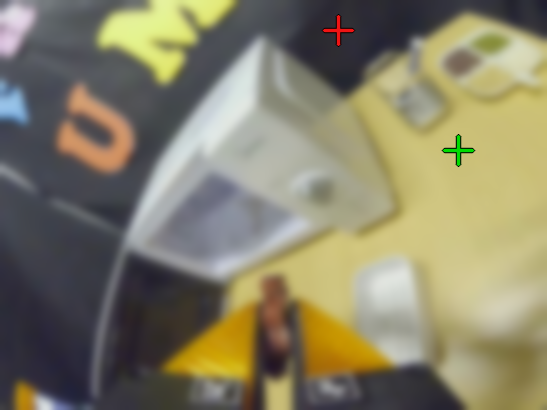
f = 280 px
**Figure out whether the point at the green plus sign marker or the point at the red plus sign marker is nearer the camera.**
point at the green plus sign marker

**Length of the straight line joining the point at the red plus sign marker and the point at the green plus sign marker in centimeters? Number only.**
44.4

